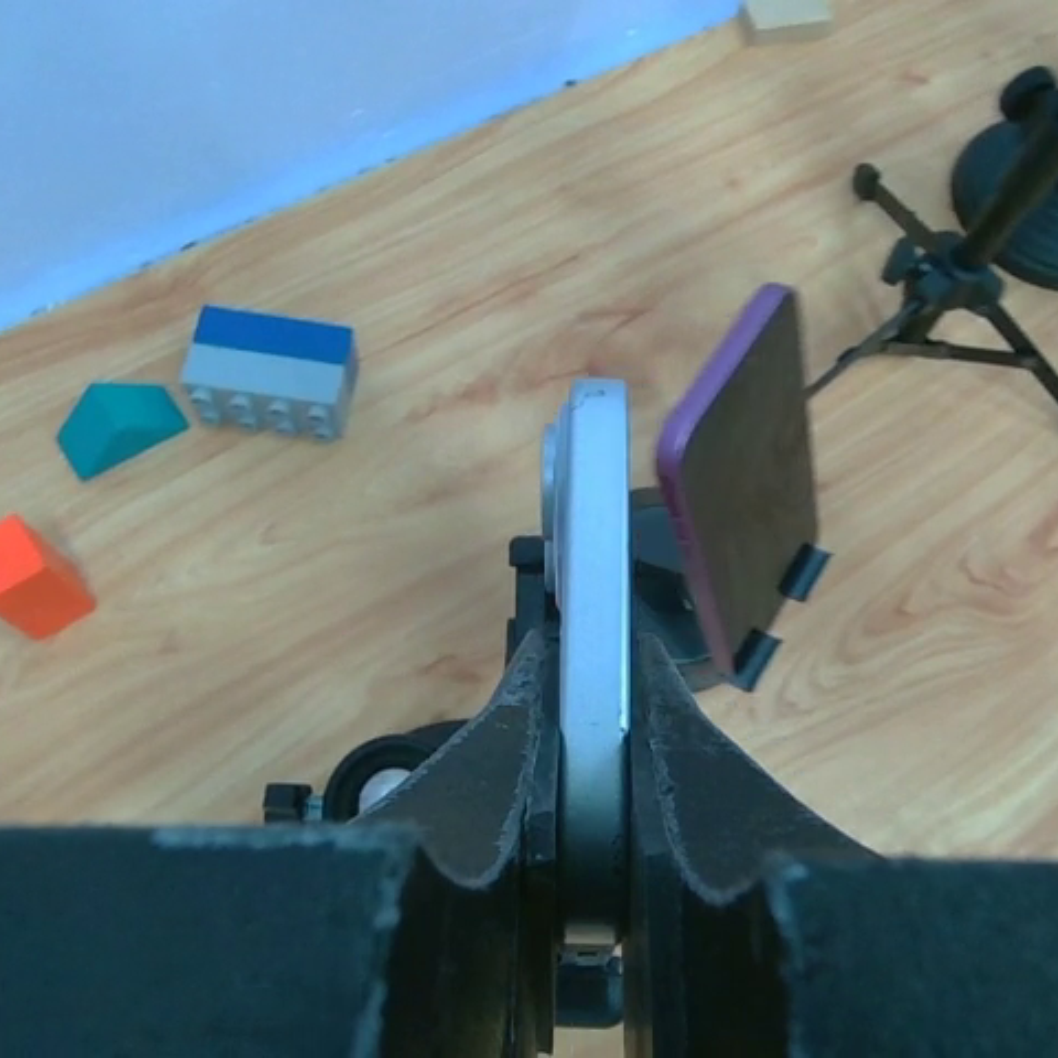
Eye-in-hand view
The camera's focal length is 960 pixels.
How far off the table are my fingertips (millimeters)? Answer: I'd estimate 246 mm.
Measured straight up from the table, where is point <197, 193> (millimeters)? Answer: Its height is 17 mm.
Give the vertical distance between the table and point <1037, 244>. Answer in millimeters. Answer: Its height is 16 mm.
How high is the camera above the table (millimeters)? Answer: It's 390 mm up.
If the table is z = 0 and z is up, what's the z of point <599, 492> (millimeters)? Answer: Its height is 287 mm.
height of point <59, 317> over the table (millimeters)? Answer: Its height is 0 mm.
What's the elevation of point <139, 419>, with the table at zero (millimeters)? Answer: Its height is 15 mm.
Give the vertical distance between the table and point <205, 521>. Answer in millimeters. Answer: It's 0 mm up.
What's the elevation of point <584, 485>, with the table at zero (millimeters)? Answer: Its height is 286 mm.
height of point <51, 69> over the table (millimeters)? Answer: Its height is 102 mm.
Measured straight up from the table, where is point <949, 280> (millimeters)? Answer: It's 72 mm up.
